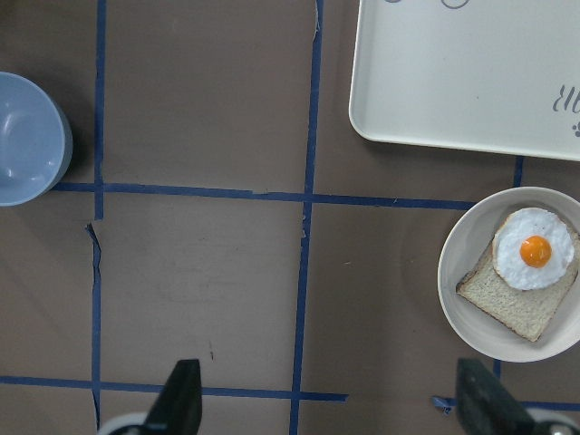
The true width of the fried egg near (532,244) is 3.5 in.
